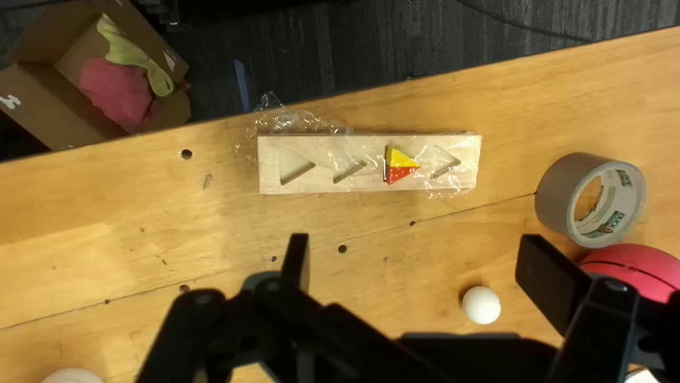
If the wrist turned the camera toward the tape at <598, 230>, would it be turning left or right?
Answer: Right
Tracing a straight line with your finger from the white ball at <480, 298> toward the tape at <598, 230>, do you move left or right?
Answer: Right
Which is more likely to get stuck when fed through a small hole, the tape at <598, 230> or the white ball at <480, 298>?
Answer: The tape
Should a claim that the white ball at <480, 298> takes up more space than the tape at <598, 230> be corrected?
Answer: Yes
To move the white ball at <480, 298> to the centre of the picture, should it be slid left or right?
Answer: Left
